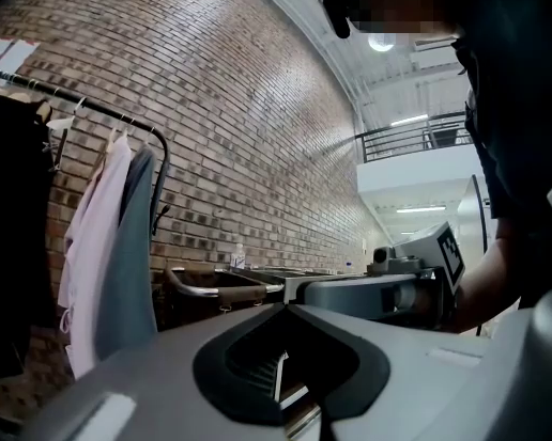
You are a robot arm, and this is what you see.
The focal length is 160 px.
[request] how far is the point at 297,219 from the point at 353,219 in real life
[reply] 1.70 m.
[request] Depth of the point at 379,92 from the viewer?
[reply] 3.47 m.
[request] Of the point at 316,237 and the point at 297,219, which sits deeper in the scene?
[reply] The point at 316,237.
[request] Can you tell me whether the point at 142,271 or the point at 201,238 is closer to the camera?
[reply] The point at 142,271.
